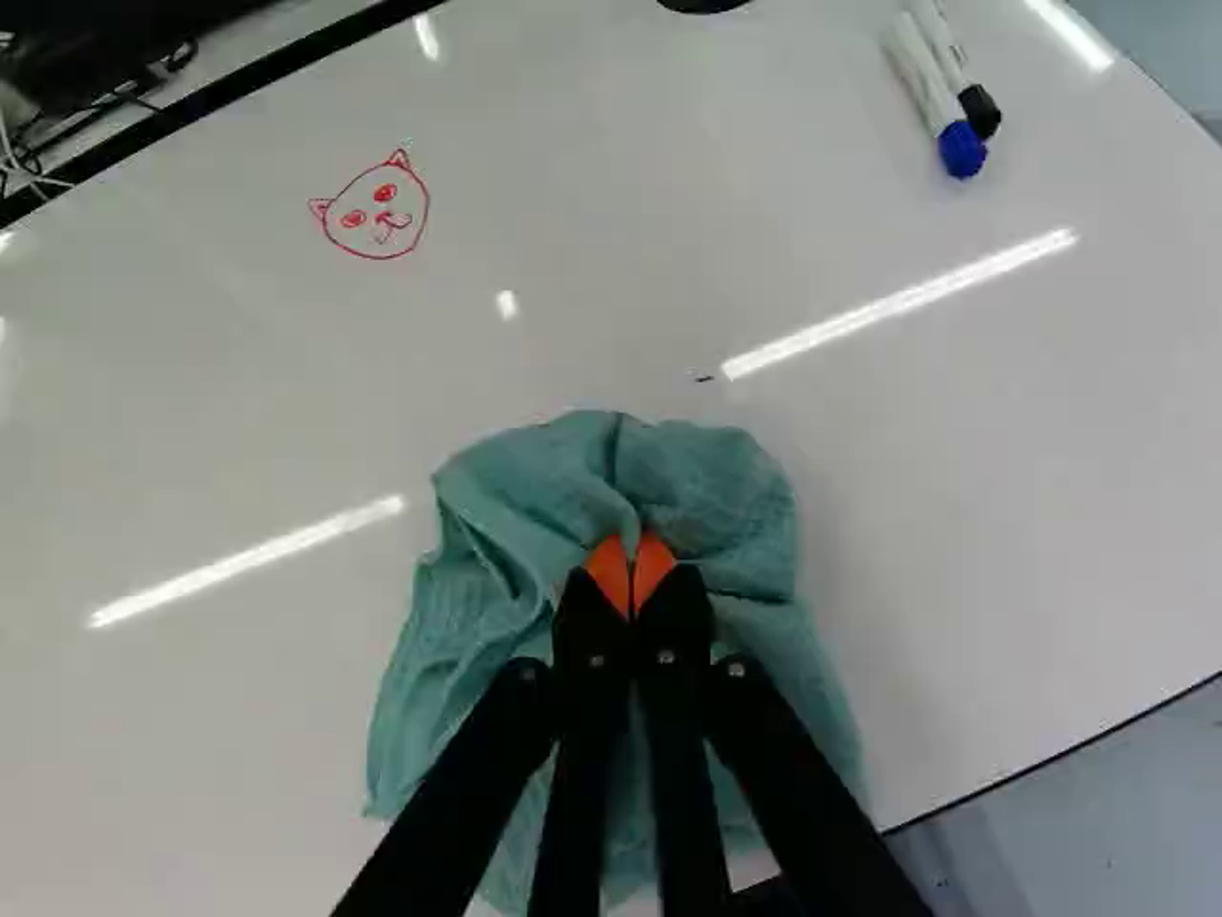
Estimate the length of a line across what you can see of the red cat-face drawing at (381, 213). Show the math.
Physical span ≈ 7.0 cm
Endpoints: (334, 241), (424, 188)
Span in the image = sqrt((424 - 334)^2 + (241 - 188)^2) = 104 px
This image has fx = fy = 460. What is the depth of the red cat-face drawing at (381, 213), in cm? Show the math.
Distance = focal length * physical span / span in the image = 460 * 7.0 / 104 = 31.0 cm
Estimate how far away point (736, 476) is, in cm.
19.0
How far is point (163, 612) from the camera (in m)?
0.24
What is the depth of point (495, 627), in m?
0.18
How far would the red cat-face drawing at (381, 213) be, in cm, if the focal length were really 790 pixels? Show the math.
Distance = focal length * physical span / span in the image = 790 * 7.0 / 104 = 53.2 cm
